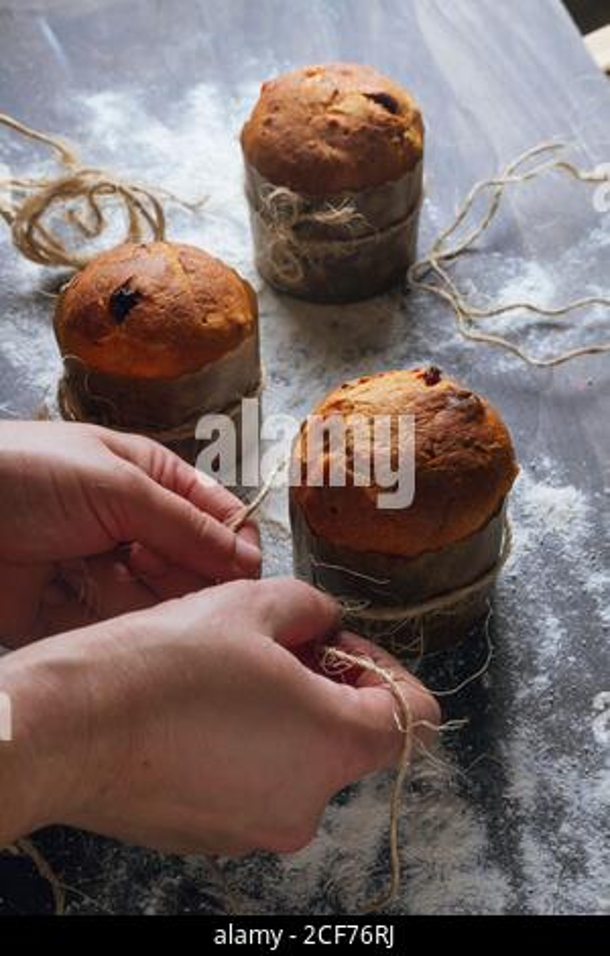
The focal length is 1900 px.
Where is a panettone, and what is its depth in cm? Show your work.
Pixel: (413, 529)
Edge pixels: (405, 641), (409, 371)
Span in the image = √((409 - 405)² + (641 - 371)²) = 270 px
True span ≈ 10.5 cm
Distance from the camera = focal length × true span / span in the image = 1900 × 10.5 / 270 = 73.9 cm
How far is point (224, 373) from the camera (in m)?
0.819
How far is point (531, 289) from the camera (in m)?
0.927
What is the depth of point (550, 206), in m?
0.969
